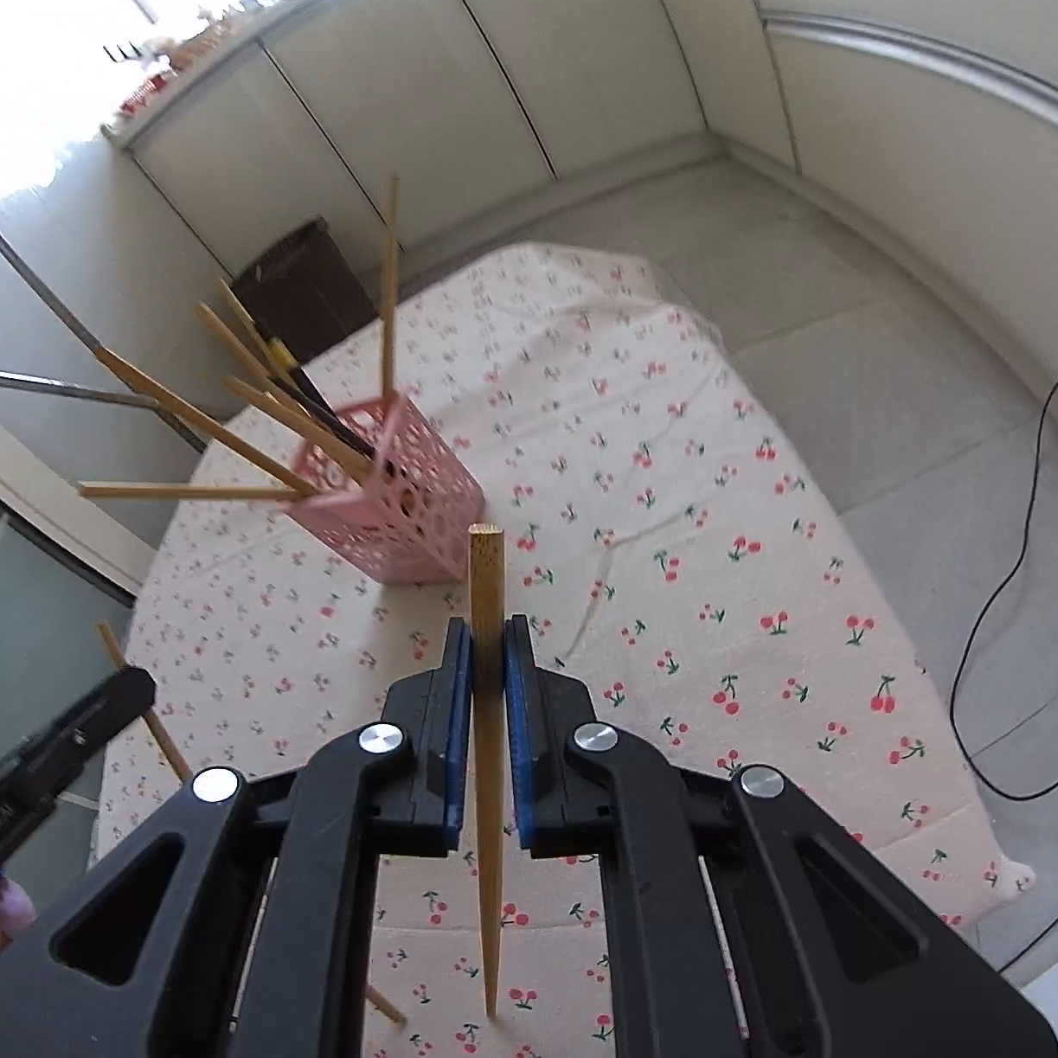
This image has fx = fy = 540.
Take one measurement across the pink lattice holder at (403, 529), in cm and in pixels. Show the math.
True size ≈ 9.2 cm
Edge pixels: (338, 554), (449, 448)
Apparent size = √((449 − 338)² + (554 − 448)²) = 153 px
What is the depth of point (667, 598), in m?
0.258
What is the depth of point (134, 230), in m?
0.825
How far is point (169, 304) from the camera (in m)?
0.899
